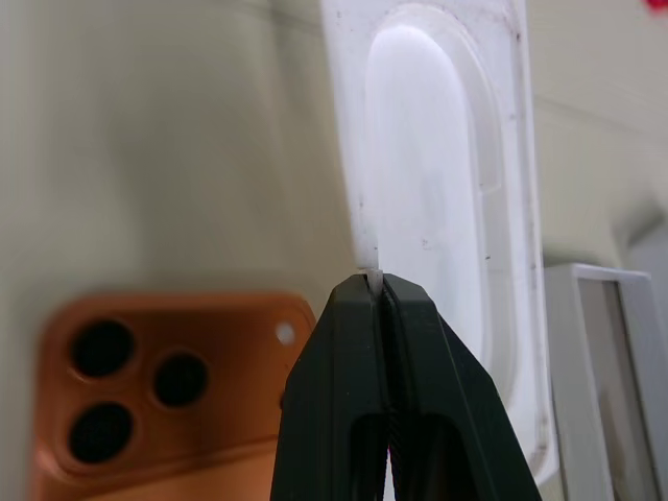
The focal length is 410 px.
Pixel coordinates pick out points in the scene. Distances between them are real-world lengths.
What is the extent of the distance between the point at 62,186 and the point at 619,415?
35.9cm

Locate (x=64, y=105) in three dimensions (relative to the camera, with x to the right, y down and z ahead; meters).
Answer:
(-0.093, -0.051, 0.140)

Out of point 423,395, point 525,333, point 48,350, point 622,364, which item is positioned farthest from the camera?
point 622,364

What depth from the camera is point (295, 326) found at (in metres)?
0.148

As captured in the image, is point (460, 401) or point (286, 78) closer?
point (460, 401)

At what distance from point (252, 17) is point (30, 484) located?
0.639 feet

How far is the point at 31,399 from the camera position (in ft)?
0.385

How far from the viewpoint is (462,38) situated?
0.147 metres

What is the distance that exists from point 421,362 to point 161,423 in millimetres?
94

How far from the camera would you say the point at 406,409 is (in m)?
0.061

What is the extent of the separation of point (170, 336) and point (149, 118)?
0.083 meters

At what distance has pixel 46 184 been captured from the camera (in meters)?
0.132

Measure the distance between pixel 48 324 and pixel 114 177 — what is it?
53mm

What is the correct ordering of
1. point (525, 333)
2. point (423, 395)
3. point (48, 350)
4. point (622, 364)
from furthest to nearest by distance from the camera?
point (622, 364) → point (525, 333) → point (48, 350) → point (423, 395)

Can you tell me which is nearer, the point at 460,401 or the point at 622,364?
the point at 460,401

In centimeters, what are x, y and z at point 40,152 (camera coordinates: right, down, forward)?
(-9.6, -3.3, 13.3)

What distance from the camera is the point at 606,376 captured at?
0.954ft

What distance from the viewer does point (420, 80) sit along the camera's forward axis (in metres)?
0.138

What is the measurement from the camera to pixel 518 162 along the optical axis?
6.61 inches

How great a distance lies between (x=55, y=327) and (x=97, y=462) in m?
0.040

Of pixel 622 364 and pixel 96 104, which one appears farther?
pixel 622 364

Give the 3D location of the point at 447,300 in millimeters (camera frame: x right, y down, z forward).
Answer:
(37, 16, 137)

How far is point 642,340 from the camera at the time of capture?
1.058ft
